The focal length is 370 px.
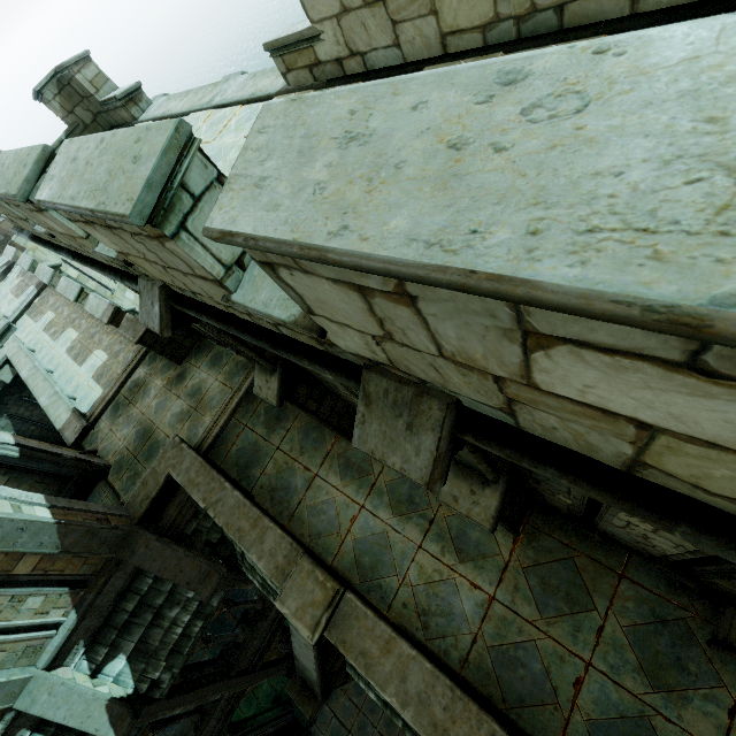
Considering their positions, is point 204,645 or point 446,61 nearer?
point 446,61

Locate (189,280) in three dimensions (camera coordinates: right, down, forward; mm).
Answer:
(-1445, -711, 2975)

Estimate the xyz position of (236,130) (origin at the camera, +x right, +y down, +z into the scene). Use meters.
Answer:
(-2.00, -3.60, 5.58)

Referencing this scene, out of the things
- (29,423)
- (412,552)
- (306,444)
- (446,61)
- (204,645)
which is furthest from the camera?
(29,423)

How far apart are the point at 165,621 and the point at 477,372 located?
10.9 m

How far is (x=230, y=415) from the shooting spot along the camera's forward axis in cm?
952

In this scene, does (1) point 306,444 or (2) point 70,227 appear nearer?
(2) point 70,227

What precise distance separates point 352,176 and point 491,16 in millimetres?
3570

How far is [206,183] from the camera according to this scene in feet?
7.48

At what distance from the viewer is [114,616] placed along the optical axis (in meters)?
8.52

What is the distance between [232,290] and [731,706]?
268 inches

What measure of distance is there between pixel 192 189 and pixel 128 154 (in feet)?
1.64

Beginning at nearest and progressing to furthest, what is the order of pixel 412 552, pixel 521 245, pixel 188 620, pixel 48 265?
pixel 521 245 → pixel 412 552 → pixel 188 620 → pixel 48 265

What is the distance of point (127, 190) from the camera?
212 cm

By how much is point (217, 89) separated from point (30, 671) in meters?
12.1

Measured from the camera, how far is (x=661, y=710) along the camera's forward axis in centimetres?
432

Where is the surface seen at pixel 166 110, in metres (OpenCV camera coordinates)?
(-4.18, -5.33, 7.63)

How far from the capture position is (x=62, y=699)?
7656 millimetres

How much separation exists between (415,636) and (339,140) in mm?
6694

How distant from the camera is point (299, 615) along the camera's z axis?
18.8 feet

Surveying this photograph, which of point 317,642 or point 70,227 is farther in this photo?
point 317,642

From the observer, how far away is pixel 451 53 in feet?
12.3

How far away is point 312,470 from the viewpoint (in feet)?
25.7
